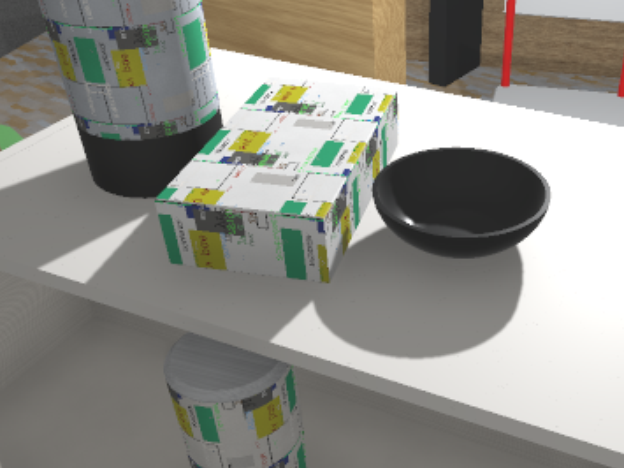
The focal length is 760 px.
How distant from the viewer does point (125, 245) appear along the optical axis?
46.7cm

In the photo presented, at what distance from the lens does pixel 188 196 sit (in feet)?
1.392

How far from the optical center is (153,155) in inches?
19.53

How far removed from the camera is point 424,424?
0.510m

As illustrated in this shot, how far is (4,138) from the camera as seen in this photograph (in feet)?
2.626

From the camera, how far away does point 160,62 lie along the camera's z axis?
470 mm

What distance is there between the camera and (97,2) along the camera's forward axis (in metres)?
0.447

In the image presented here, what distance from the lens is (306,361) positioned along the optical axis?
376mm
